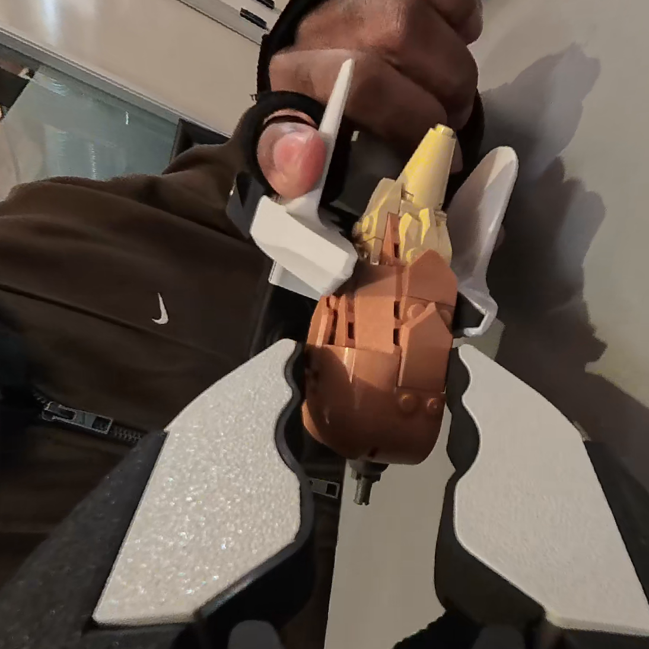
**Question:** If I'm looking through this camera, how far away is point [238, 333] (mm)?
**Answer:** It's roughly 393 millimeters from the lens.

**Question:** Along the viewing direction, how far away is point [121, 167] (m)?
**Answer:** Approximately 2.725 meters.

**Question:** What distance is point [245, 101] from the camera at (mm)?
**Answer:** Depth: 2845 millimeters.

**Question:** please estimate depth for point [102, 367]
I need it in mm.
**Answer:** I'd say 353 millimeters.

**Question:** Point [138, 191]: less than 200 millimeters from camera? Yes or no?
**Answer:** No

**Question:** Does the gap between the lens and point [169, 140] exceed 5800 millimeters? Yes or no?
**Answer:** No

